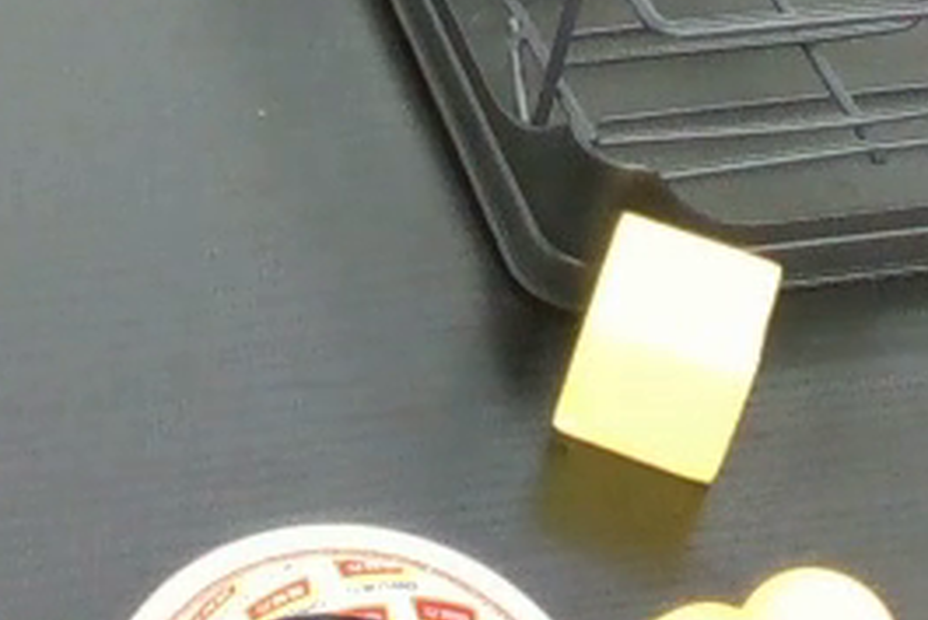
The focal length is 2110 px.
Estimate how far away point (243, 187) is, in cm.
50.9
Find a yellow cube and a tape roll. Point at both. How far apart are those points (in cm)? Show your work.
Yellow cube: pixel (670, 338), depth ≈ 44.1 cm
Tape roll: pixel (362, 572), depth ≈ 41.1 cm
Gap across the image ≈ 7.7 cm
Depth gap = 44.1 − 41.1 = 3.0 cm
Straight-line distance = √(gap across the image² + depth gap²) = √(7.7² + 3.0²) = 8.3 cm
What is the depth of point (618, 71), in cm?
53.4
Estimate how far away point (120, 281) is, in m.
0.479
